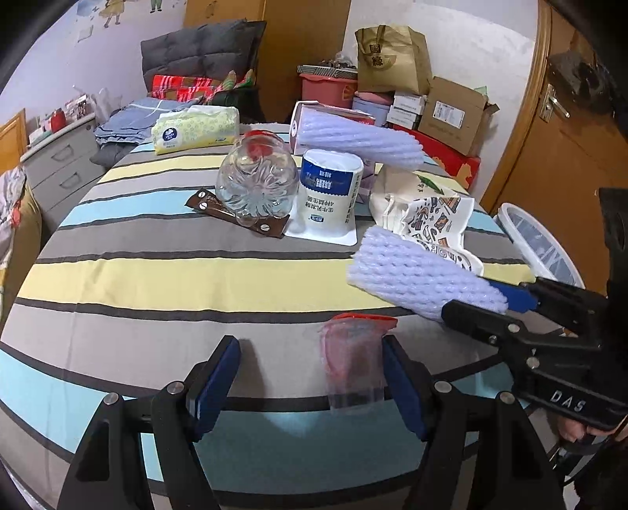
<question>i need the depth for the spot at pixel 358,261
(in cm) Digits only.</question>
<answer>14.8</answer>
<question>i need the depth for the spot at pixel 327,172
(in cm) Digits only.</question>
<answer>14.9</answer>
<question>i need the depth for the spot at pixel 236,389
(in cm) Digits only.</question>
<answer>10.3</answer>
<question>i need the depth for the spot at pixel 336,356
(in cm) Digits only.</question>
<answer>12.2</answer>
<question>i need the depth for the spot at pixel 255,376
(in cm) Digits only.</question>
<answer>11.0</answer>
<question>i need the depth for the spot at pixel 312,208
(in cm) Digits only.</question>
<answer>17.2</answer>
